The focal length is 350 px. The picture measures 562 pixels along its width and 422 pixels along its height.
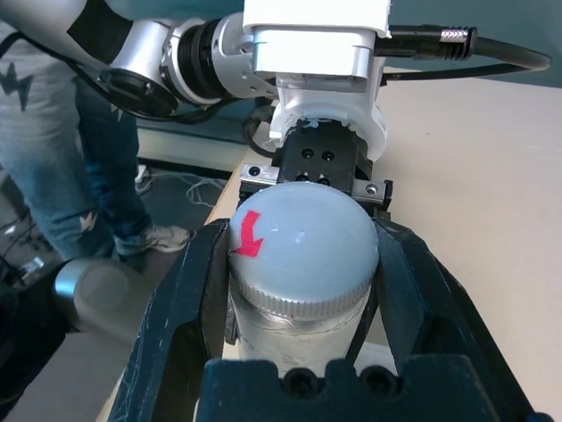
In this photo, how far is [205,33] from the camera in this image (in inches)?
10.40

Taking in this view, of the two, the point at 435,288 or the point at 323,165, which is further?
the point at 323,165

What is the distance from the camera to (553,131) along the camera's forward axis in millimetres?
505

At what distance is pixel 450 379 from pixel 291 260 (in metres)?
0.054

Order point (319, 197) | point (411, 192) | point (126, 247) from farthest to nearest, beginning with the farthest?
point (126, 247) > point (411, 192) > point (319, 197)

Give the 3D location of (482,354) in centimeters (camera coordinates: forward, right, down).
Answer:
(7.0, 4.0, 2.9)

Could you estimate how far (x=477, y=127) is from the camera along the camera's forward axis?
50.6 centimetres

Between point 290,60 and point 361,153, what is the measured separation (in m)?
0.061

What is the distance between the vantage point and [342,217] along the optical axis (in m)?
0.117

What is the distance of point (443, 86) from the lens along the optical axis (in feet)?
1.982

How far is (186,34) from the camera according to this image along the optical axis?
0.900 ft

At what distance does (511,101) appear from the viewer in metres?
0.575

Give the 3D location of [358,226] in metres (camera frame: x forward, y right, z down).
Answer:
(0.115, 0.025, 0.005)

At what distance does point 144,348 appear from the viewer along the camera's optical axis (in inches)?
2.72

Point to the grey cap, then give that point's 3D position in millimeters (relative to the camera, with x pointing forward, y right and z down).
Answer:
[305,243], at (107, 7, 10)

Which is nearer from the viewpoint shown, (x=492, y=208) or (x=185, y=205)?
(x=492, y=208)

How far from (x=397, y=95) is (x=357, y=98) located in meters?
0.454

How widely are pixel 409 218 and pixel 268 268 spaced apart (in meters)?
0.298
